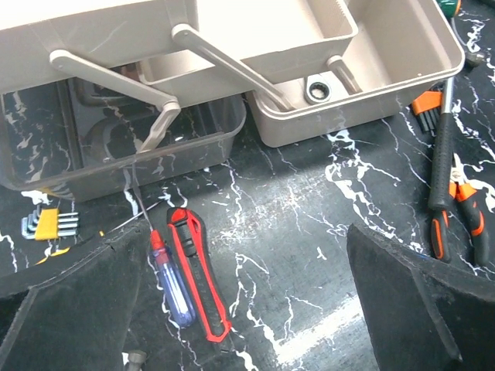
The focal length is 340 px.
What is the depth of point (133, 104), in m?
0.414
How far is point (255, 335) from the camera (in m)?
0.345
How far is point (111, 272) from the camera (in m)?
0.111
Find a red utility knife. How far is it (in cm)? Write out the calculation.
Position in the image: (184, 220)
Edge pixels: (180, 208), (217, 344)
Size in the image = sqrt((217 - 180)^2 + (344 - 208)^2) = 141 px
Real size ≈ 14.3 cm
Depth = focal length * real size / size in the image = 340 * 14.3 / 141 = 34.5 cm
